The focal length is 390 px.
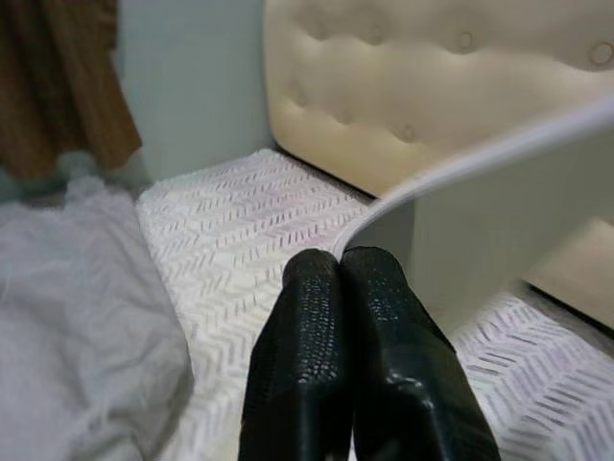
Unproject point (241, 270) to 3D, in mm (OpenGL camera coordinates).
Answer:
(-113, -63, -633)

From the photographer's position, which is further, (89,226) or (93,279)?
(89,226)

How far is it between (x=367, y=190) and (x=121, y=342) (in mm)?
501

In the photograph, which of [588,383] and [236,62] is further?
[236,62]

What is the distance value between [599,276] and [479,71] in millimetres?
289

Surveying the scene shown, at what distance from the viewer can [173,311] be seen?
55.2 cm

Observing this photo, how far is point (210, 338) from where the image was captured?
1.703ft

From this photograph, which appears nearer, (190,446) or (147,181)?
(190,446)

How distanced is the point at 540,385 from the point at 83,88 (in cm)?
81.3

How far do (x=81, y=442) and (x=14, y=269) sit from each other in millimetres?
406

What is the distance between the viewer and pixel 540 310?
534 mm

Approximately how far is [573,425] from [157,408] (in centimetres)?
42.6

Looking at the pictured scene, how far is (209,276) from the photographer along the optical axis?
0.627 meters

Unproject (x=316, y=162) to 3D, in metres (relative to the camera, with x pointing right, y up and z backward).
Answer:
(0.011, 0.154, -0.885)

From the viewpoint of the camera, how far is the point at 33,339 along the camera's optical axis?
0.493 meters

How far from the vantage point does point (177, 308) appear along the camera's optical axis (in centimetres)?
57.2

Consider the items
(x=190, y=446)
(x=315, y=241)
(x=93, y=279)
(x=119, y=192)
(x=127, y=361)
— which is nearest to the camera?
(x=190, y=446)

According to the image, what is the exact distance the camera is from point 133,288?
579 mm

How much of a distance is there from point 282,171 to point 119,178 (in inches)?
14.30

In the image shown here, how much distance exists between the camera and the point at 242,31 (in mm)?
882

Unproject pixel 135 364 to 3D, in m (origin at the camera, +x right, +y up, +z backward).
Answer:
(-0.203, -0.154, -0.452)

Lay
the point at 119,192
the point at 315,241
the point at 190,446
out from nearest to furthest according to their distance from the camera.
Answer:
the point at 190,446 < the point at 315,241 < the point at 119,192

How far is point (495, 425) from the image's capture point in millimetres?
403
